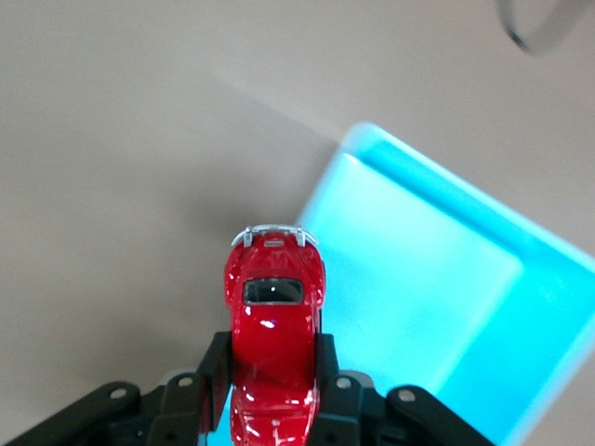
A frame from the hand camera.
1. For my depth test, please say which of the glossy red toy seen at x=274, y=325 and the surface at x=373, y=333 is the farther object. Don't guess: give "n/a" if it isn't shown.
the surface at x=373, y=333
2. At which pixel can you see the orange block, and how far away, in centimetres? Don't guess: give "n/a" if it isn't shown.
n/a
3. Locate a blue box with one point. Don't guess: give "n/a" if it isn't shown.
x=465, y=307
